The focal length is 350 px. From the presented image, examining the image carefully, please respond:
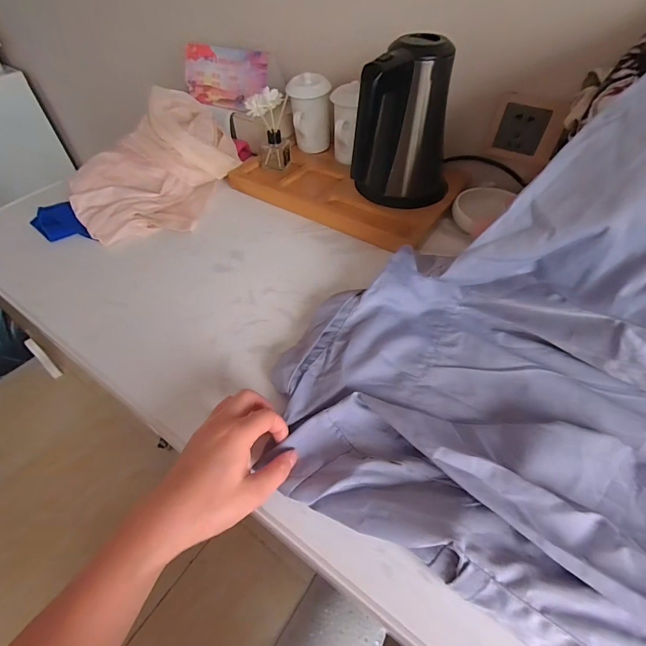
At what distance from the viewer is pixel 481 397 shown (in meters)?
0.362

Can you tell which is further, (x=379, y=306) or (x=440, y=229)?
(x=440, y=229)

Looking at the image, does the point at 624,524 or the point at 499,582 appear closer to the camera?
the point at 499,582

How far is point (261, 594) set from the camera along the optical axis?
83.3cm

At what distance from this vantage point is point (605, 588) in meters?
0.232

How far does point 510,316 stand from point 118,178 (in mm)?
598

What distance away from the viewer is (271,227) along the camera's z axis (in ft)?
1.807

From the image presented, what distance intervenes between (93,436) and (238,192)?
3.250 feet

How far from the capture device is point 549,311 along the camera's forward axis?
35.9 centimetres

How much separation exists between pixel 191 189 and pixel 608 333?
2.010 feet

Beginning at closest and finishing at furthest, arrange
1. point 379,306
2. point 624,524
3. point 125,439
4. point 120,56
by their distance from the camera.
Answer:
point 624,524, point 379,306, point 125,439, point 120,56

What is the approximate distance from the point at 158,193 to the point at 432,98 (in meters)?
0.443

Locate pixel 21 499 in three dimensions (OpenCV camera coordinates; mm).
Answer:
(-888, 520, 1029)

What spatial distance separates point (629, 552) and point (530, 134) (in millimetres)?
541

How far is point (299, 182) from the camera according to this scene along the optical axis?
616 millimetres

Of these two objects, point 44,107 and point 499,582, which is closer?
point 499,582

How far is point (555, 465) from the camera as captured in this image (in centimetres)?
29.5

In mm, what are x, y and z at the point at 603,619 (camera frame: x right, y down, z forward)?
(187, 198, 232)

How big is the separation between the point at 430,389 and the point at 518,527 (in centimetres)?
14.3

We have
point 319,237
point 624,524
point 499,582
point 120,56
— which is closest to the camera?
point 499,582

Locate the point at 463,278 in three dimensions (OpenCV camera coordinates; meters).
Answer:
(0.134, -0.043, 0.332)

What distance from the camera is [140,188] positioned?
1.864 ft

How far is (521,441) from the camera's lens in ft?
1.017
